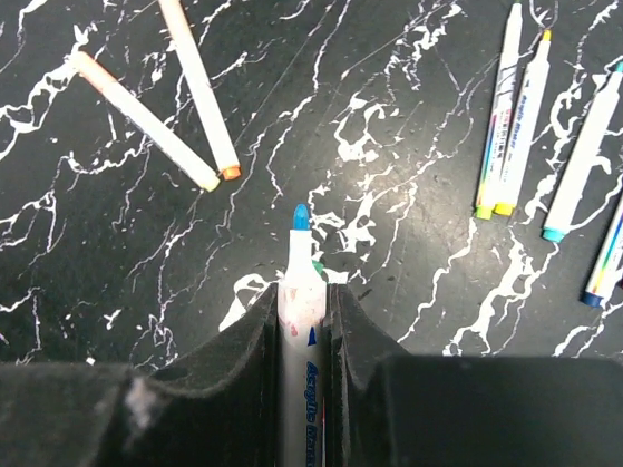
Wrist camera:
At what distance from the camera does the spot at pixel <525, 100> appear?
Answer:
~25.4 centimeters
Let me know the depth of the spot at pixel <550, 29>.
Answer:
~26.0 centimeters
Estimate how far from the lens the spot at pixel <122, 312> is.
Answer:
~29.8 centimeters
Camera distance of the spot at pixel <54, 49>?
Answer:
~29.5 centimeters
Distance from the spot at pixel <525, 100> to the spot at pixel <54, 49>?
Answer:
~30.1 centimeters
